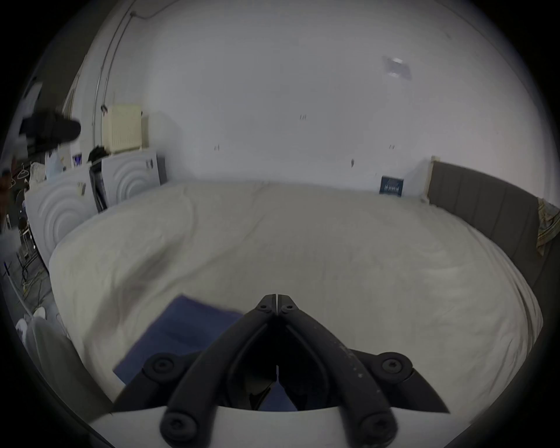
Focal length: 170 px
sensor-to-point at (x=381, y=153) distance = 35.3 in
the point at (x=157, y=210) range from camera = 23.0 in
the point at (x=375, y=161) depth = 36.5 in
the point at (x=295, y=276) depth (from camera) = 11.8 in
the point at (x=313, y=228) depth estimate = 18.5 in
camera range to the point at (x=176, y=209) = 23.2 in
